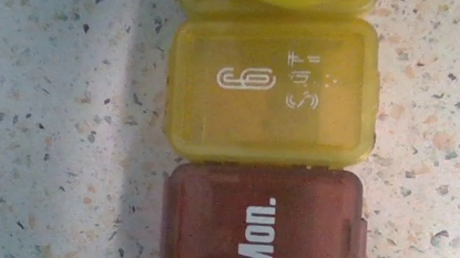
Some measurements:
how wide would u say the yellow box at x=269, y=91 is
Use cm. 2.9 cm
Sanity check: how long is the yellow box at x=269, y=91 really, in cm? 4.2 cm
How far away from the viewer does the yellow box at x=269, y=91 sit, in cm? 8.6 cm
